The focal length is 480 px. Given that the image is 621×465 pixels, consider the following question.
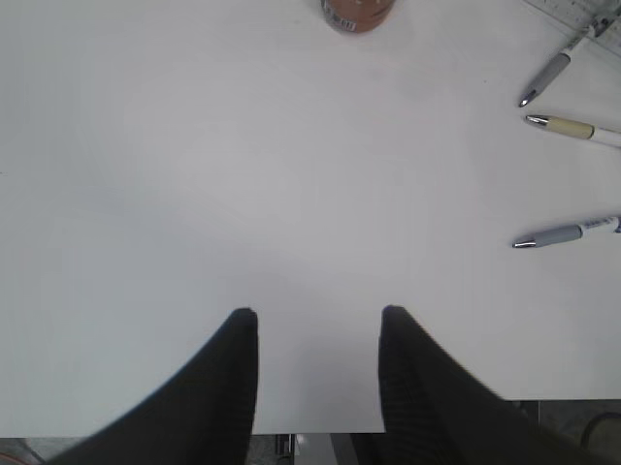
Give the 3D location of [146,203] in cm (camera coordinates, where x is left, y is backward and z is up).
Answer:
(12.8, -37.2, 1.1)

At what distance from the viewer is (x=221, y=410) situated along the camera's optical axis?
79 mm

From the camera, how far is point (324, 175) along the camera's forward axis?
0.383m

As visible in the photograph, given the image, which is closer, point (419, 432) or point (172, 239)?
point (419, 432)

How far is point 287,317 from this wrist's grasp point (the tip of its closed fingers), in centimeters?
26.4

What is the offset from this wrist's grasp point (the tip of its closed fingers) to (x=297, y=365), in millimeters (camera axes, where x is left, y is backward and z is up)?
(13, -260, -86)

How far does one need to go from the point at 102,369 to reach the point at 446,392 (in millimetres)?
353

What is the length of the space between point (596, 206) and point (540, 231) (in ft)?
0.169

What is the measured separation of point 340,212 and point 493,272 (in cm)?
13.5

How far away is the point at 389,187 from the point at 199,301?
0.580 ft

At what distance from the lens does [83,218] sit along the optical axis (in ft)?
1.210

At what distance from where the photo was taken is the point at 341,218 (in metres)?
0.383

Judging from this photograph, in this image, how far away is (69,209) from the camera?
0.368 meters

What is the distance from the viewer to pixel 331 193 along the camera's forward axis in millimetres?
383

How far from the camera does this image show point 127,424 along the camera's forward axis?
0.071 metres

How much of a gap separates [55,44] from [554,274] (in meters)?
0.435

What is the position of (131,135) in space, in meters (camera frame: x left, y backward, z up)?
(0.139, -0.372, 0.064)

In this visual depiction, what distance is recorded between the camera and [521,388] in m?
0.393

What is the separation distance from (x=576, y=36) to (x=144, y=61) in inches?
13.86

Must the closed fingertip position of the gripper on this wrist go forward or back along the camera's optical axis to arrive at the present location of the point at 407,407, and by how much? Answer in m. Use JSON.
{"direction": "back", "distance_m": 0.027}

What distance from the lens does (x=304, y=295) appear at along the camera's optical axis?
381mm

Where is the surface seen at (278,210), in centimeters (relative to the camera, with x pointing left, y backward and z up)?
(2.5, -38.0, 0.6)

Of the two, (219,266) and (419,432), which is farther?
(219,266)

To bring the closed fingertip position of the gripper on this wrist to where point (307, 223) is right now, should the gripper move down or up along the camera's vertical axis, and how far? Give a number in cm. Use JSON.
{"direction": "up", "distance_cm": 2.7}
